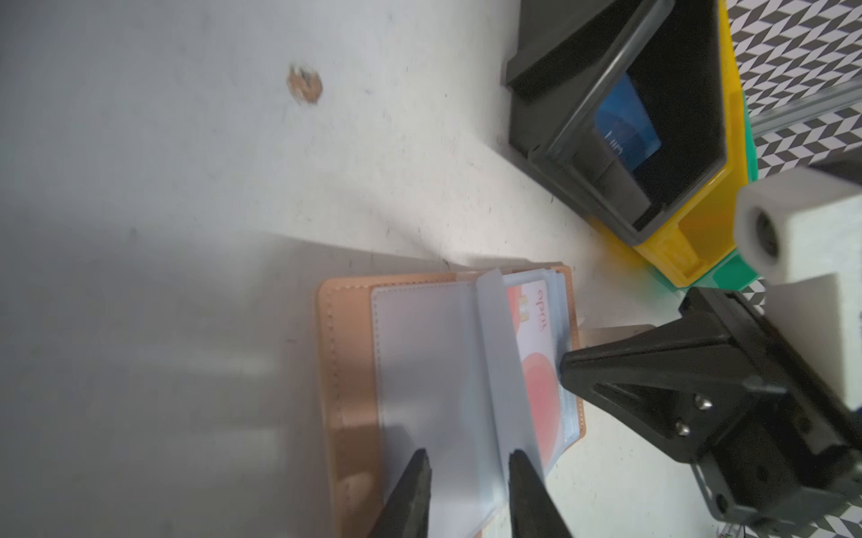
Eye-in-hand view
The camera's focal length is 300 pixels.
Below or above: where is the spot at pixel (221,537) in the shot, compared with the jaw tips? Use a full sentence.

In the shot, the spot at pixel (221,537) is below the jaw tips.

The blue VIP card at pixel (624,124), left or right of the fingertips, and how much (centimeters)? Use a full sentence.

The side offset from the fingertips to the blue VIP card at pixel (624,124) works out to 9.5 cm to the right.

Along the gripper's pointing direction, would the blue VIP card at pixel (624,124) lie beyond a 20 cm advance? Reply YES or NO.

NO

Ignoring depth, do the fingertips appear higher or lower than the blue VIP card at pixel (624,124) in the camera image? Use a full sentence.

The fingertips are lower in the camera image.

